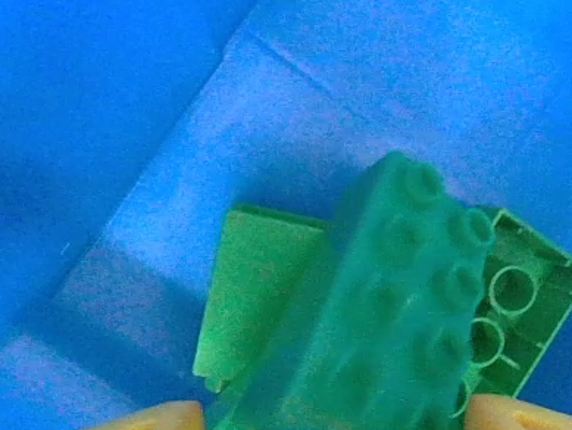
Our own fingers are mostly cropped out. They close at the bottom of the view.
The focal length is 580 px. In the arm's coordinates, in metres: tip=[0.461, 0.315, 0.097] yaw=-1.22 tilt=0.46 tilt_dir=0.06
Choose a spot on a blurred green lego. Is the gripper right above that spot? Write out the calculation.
Blurred green lego: at (387, 311)
Where the gripper would land: (333, 418)
Offset right in the picture ≈ 0.011 m
Offset up in the picture ≈ 0.016 m
Picture right, in the arm's axes = (cos(yaw), sin(yaw)) = (cos(-1.22), sin(-1.22)) = (0.344, -0.939)
Picture up, in the arm's axes = (-sin(yaw), cos(yaw)) = (0.939, 0.344)
Move = offset right × picture right + offset up × picture up = 0.011 × (0.344, -0.939) + 0.016 × (0.939, 0.344) = (0.019, -0.005) m
New position = tip + move = (0.461, 0.315) + (0.019, -0.005) = (0.480, 0.310) m
Length of the move = √(0.019² + (-0.005)²) = 0.01965 m
Lined up (within 0.02 m)? 0.01965 < 0.02, so yes
